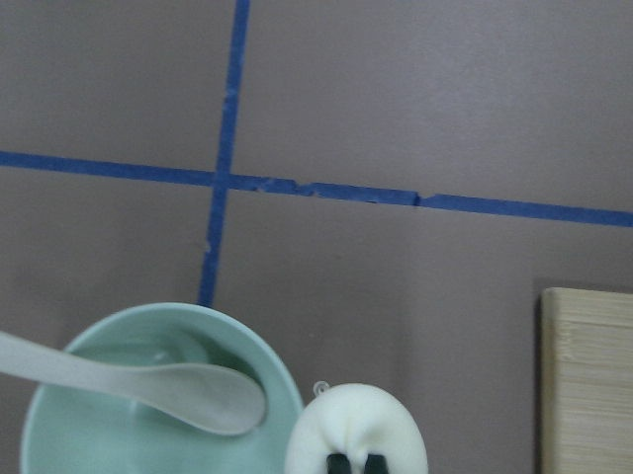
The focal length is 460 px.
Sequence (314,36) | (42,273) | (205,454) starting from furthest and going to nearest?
(314,36)
(42,273)
(205,454)

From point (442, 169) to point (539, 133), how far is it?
6.8 centimetres

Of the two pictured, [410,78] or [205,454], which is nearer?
[205,454]

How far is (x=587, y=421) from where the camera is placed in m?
0.253

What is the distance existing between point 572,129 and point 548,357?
0.148 metres

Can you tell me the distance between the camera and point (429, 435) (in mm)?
269

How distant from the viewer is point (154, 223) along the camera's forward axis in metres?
0.292

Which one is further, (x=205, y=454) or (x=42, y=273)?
(x=42, y=273)

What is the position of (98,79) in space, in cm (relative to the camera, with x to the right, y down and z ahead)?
(-14.9, -10.6, 31.0)

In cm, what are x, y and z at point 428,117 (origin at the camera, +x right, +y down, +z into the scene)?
(7.3, -7.8, 30.2)

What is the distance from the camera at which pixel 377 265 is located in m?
0.287

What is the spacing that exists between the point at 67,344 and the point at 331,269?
16.9 cm

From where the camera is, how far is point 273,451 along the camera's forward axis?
253mm

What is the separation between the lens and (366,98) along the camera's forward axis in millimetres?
305

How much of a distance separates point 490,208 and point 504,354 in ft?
0.296

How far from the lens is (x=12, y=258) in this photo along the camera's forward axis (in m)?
0.290

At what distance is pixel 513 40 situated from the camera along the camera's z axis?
12.22 inches

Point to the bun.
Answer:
[357,428]
